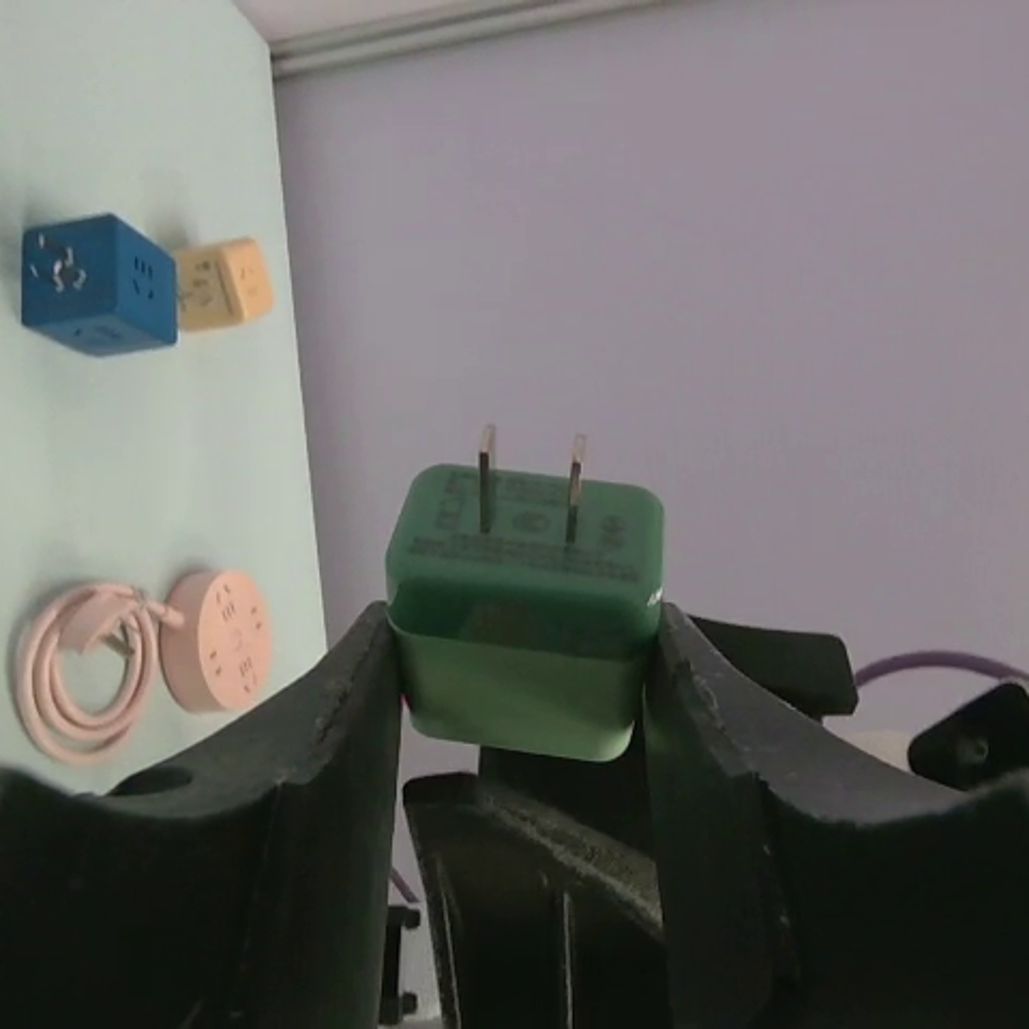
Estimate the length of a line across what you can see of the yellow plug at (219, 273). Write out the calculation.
Physical size: about 5.5 cm
Edge pixels: (214, 245), (228, 323)
Size in pixels = sqrt((228 - 214)^2 + (323 - 245)^2) = 79 px
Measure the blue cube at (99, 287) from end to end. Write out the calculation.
Physical size: about 8.1 cm
Edge pixels: (99, 215), (99, 354)
Size in pixels = 354 - 215 = 139 px
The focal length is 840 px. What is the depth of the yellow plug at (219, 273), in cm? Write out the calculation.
Distance from the camera = focal length * physical size / size in pixels = 840 * 5.5 / 79 = 58.5 cm
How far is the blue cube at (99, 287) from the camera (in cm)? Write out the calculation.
Distance from the camera = focal length * physical size / size in pixels = 840 * 8.1 / 139 = 48.9 cm
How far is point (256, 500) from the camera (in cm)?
71.0
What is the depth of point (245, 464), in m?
0.699
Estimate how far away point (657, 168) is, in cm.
81.3
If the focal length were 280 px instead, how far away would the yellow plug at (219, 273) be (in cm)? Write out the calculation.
Distance from the camera = focal length * physical size / size in pixels = 280 * 5.5 / 79 = 19.5 cm
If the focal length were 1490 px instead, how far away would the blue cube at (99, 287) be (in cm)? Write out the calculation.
Distance from the camera = focal length * physical size / size in pixels = 1490 * 8.1 / 139 = 86.8 cm
